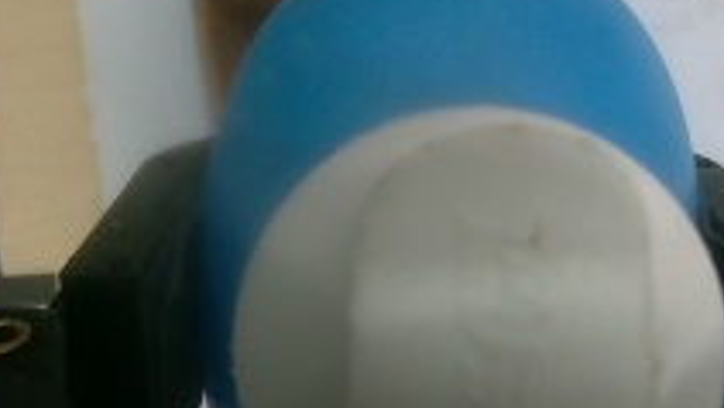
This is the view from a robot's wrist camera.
From the lens, point <90, 138> is about 19 inches away.
In camera coordinates, point <217, 77> has a depth of 11 inches.
From the viewpoint, point <691, 118> is farther than point <598, 392> by approximately 15 inches.
The depth of point <399, 327> is 2 inches.
